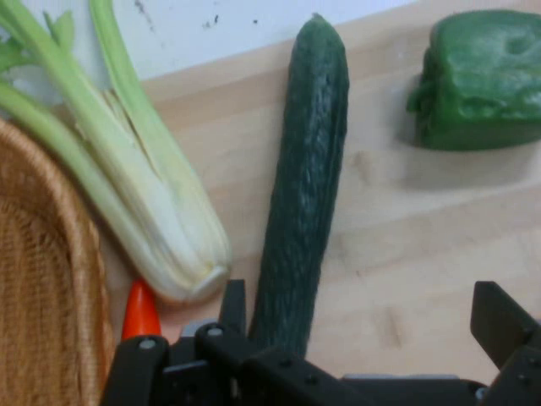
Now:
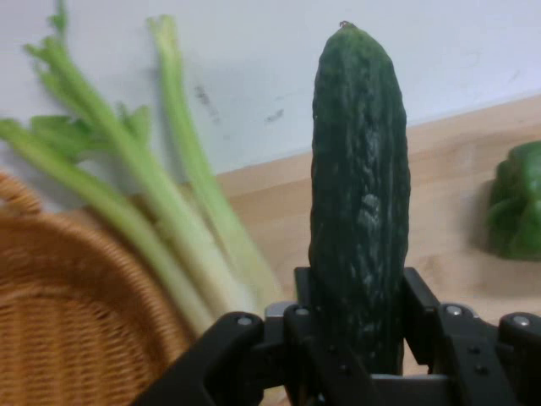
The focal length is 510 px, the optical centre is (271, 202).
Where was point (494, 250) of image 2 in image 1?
[423, 143]
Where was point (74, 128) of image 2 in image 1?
[7, 47]
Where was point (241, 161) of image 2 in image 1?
[172, 71]
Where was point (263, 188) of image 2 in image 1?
[191, 93]
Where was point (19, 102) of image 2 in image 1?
out of view
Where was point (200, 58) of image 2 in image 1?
out of view
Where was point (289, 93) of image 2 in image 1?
out of view
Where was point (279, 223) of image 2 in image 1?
[207, 128]
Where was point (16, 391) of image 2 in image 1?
out of view
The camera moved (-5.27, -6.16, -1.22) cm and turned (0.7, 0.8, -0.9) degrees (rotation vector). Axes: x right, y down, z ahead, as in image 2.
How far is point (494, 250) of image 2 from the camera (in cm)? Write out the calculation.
In image 1: (423, 143)
Lens distortion: small
Corrected for the turn = (423, 143) rotated by (-0.7, -0.8, 0.9) degrees = (416, 152)
Disparity in y = 152 - 250 = -98 px
Pixels from centre = 152 - 202 = -50 px
Depth = (focal length * move down - pixels from centre * move ahead) / disparity = (510 * (-6.16) - (-50) * (-1.22)) / (-98) = (-3141.6 - 61) / (-98) = -3202.6 / (-98) = 32.7 cm
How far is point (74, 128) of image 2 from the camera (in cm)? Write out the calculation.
In image 1: (7, 47)
Lens distortion: small
Corrected for the turn = (7, 47) rotated by (-0.7, -0.8, 0.9) degrees = (1, 48)
Disparity in y = 48 - 128 = -80 px
Pixels from centre = 48 - 202 = -154 px
Depth = (focal length * move down - pixels from centre * move ahead) / disparity = (510 * (-6.16) - (-154) * (-1.22)) / (-80) = (-3141.6 - 187.88) / (-80) = -3329.48 / (-80) = 41.6 cm
